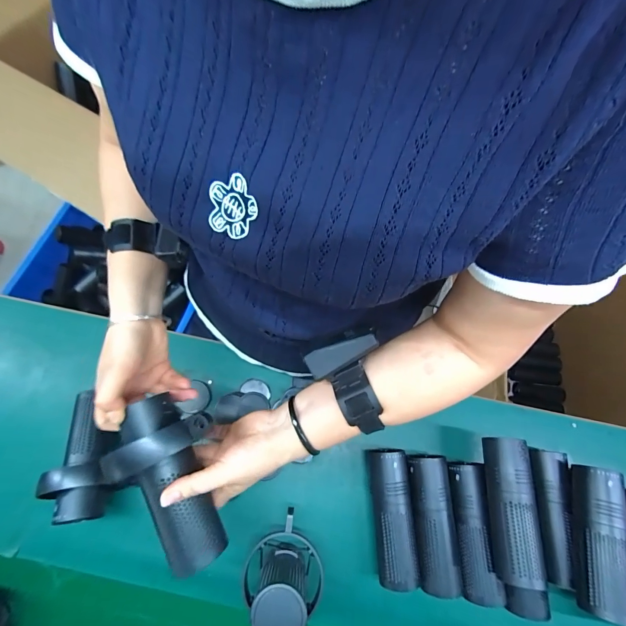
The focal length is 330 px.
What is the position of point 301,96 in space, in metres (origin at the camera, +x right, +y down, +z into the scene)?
(-0.006, -0.108, 0.164)

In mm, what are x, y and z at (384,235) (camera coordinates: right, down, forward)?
(37, -41, 174)

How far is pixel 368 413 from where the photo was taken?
0.301m

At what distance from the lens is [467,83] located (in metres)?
0.137

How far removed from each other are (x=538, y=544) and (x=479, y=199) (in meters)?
0.447

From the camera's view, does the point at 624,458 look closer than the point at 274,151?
No

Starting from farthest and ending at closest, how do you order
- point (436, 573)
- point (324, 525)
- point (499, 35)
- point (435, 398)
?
point (324, 525) → point (436, 573) → point (435, 398) → point (499, 35)

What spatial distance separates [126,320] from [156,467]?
0.145 metres

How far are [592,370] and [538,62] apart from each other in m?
1.319

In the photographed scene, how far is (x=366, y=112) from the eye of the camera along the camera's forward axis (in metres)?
0.154

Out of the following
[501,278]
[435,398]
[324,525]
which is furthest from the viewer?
[324,525]

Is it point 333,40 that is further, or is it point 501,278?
point 501,278

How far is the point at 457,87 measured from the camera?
139mm

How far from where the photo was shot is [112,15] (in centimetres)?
18.1

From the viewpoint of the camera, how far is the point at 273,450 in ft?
1.035

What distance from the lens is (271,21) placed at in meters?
0.149

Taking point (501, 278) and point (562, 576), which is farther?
point (562, 576)

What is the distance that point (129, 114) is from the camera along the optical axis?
20.0cm

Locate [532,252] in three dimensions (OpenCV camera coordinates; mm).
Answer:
(125, -34, 188)

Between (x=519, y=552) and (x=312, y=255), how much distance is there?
0.452 meters

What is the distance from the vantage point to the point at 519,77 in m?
0.127

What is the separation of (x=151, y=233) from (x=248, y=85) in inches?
9.23

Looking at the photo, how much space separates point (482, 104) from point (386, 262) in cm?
8.0
